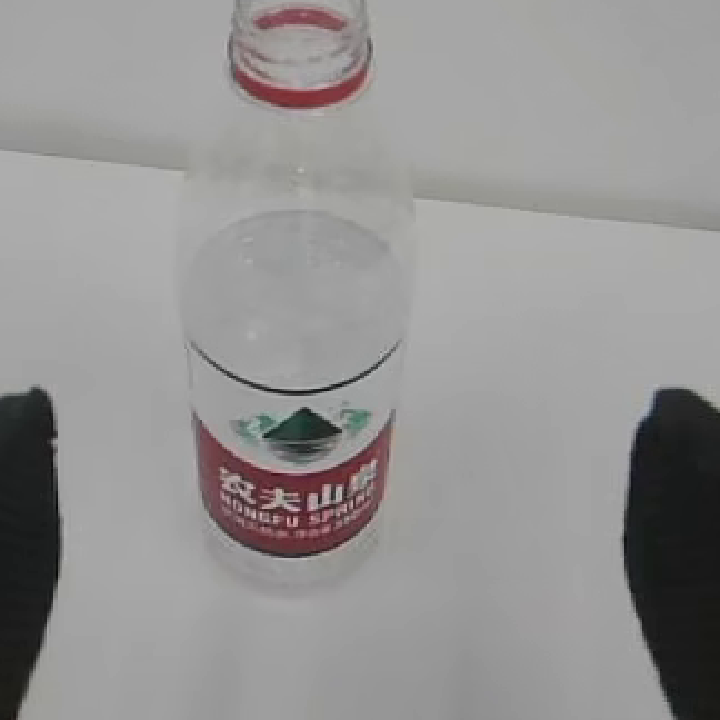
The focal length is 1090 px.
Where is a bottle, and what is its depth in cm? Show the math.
Position in the image: (292, 307)
Opposite edges: (176, 275), (411, 286)
Span in the image = sqrt((411 - 176)^2 + (286 - 275)^2) = 235 px
Physical span: about 6.2 cm
Depth = focal length * physical span / span in the image = 1090 * 6.2 / 235 = 28.8 cm
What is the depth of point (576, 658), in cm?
35.9
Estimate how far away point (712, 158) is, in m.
0.500
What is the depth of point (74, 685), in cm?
34.6
